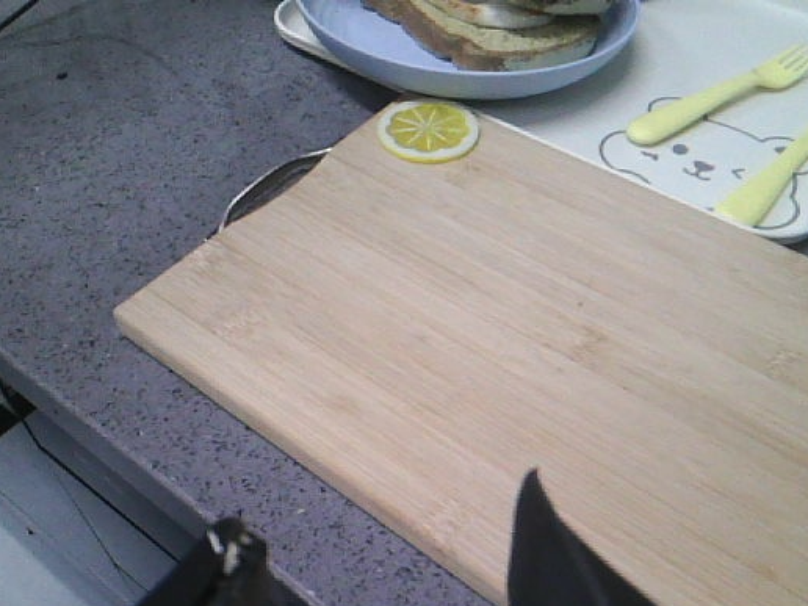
- If the bread located at column 475, row 47 were nudged slightly to the left in the image, would the gap between it and the knife located at column 750, row 202 in the photo shrink?
- No
- Should a stitched panorama frame go on the left or right edge to reveal more space on the bread located at column 475, row 47's side of the gripper?
- Right
- Would a gripper entering from the right border of the photo reach the knife located at column 750, row 202 sooner than one entering from the left border?
- Yes
